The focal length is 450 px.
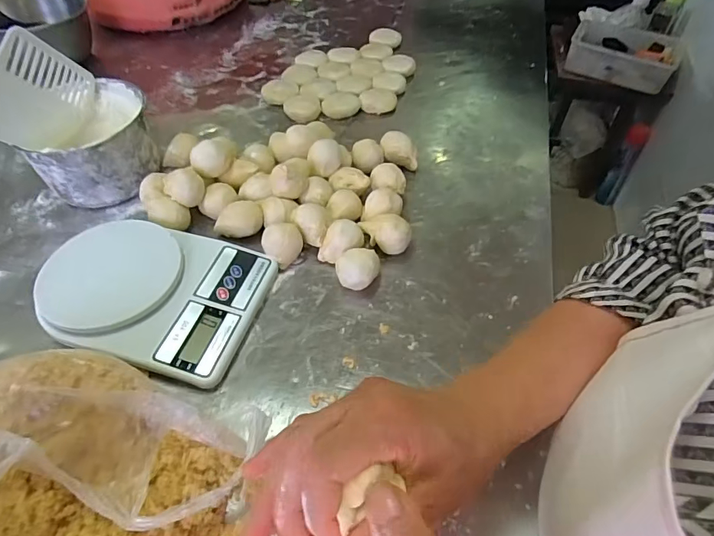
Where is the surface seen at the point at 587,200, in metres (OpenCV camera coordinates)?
(0.865, -0.254, 1.700)

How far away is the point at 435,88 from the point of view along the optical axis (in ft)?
2.386

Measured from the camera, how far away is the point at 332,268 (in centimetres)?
50.1

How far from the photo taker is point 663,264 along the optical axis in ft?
1.034

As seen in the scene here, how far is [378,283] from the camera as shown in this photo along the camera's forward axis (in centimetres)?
48.2

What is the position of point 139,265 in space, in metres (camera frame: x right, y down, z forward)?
(-0.218, -0.003, 0.457)

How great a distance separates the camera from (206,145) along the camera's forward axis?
0.530 m

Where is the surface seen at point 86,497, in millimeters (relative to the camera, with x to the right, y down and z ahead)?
(-183, 155, 306)

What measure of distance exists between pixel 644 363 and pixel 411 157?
0.401 meters

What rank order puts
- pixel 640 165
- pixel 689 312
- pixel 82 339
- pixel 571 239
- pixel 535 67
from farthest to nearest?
pixel 571 239 > pixel 640 165 > pixel 535 67 > pixel 82 339 > pixel 689 312

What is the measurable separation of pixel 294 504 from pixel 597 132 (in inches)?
64.68

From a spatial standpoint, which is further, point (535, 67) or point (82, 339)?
point (535, 67)

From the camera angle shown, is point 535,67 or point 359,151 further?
point 535,67

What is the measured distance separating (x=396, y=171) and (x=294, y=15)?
56.3 centimetres

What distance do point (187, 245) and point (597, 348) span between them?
0.395 meters

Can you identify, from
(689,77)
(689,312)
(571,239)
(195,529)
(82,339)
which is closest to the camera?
(689,312)

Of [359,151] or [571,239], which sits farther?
[571,239]

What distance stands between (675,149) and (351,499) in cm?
162.1

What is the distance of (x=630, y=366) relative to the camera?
0.251m

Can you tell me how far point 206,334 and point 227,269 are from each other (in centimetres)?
7.4

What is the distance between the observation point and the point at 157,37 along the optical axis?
34.18 inches

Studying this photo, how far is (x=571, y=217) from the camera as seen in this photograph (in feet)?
5.673

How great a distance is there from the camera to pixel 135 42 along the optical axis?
33.24 inches
